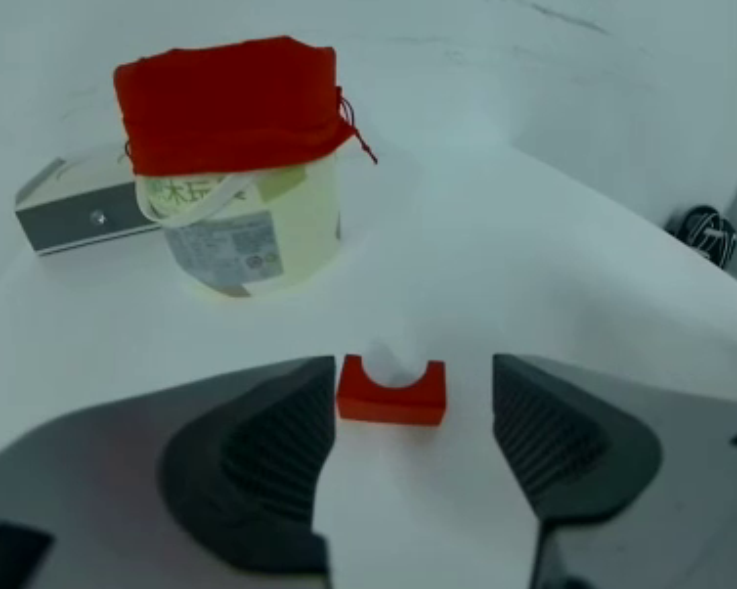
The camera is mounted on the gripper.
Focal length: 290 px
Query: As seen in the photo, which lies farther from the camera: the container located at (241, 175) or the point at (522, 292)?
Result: The point at (522, 292), by depth.
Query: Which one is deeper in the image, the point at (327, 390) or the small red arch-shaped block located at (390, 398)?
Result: The small red arch-shaped block located at (390, 398) is further.
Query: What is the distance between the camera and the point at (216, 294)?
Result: The point at (216, 294) sits about 253 mm away.
